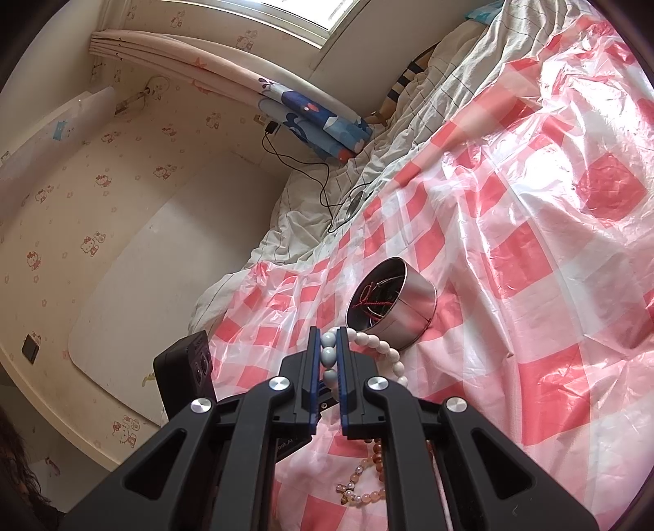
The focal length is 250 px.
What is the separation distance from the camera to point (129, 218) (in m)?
0.829

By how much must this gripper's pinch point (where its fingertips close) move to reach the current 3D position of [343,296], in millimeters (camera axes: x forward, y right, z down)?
(286, 25, 1)

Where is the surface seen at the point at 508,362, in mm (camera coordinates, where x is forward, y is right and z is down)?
(117, 110, 54)

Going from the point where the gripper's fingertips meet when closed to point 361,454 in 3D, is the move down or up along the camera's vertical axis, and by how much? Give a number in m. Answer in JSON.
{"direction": "down", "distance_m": 0.138}

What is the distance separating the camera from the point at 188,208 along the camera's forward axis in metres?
1.006

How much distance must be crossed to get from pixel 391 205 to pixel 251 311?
1.365 feet

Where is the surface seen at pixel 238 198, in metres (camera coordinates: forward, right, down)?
(1.163, -0.451, -0.378)

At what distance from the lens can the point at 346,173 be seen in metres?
0.862

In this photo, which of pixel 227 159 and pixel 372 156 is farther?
pixel 227 159

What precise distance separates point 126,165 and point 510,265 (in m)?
1.498

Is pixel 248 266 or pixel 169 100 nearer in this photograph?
pixel 248 266

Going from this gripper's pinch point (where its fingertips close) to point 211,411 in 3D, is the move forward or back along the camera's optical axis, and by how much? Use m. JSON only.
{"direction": "back", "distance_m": 0.069}

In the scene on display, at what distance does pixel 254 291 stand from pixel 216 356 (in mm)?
199

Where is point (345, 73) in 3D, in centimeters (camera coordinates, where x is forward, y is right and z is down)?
(79.9, 7.0, -83.2)

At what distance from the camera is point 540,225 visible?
0.145 metres

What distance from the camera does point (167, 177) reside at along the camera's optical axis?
100.4cm

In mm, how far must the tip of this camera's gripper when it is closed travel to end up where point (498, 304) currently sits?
126

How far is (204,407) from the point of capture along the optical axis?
61 mm

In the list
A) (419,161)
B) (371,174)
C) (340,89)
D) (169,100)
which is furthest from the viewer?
(169,100)

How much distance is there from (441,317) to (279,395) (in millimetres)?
195

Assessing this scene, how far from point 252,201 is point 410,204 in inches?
38.86

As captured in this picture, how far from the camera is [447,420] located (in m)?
0.057

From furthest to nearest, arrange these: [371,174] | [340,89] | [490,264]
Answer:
[340,89] → [371,174] → [490,264]

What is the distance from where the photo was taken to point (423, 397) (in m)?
0.182

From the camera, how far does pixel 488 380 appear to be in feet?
0.429

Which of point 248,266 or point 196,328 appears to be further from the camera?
point 248,266

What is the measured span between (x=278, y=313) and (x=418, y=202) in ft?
1.349
